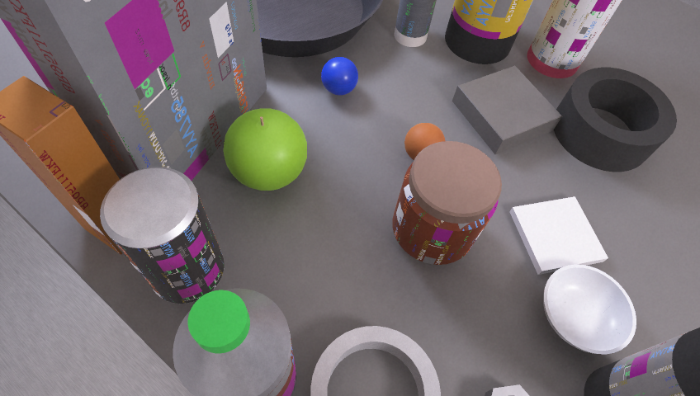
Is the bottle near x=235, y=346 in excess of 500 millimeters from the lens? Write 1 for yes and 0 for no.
0

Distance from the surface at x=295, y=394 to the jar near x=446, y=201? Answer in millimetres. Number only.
198

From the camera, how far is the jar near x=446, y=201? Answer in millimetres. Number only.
375

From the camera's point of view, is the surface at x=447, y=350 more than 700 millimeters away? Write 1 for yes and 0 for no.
0

